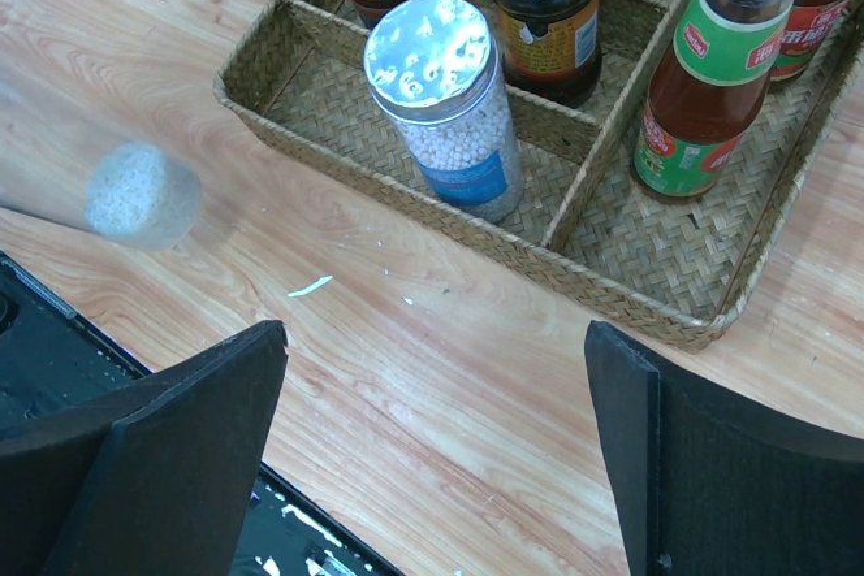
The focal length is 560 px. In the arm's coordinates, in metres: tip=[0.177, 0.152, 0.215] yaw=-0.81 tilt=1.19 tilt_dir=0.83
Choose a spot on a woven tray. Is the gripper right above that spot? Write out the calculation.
Woven tray: at (657, 263)
Where the gripper would land: (509, 395)
Error right in the picture: about 0.094 m
Error up in the picture: about 0.077 m
Picture right, in the arm's axes = (cos(yaw), sin(yaw)) = (cos(-0.81), sin(-0.81)) = (0.689, -0.724)
Picture up, in the arm's axes = (-sin(yaw), cos(yaw)) = (0.724, 0.689)
Move = error right * picture right + error up * picture up = 0.094 * (0.689, -0.724) + 0.077 * (0.724, 0.689) = (0.121, -0.015) m
New position = tip + move = (0.177, 0.152) + (0.121, -0.015) = (0.298, 0.137) m
Distance to move = sqrt(0.121^2 + (-0.015)^2) = 0.122 m
Lined up (within 0.02 m)? 0.122 >= 0.02, so no
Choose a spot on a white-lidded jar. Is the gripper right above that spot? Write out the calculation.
White-lidded jar: at (431, 52)
Where the gripper would land: (509, 395)
Error right in the picture: about -0.014 m
Error up in the picture: about 0.129 m
Picture right, in the arm's axes = (cos(yaw), sin(yaw)) = (cos(-0.81), sin(-0.81)) = (0.689, -0.724)
Picture up, in the arm's axes = (-sin(yaw), cos(yaw)) = (0.724, 0.689)
Move = error right * picture right + error up * picture up = -0.014 * (0.689, -0.724) + 0.129 * (0.724, 0.689) = (0.084, 0.099) m
New position = tip + move = (0.177, 0.152) + (0.084, 0.099) = (0.261, 0.251) m
Distance to move = sqrt(0.084^2 + 0.099^2) = 0.130 m
Lined up (within 0.02 m)? 0.130 >= 0.02, so no
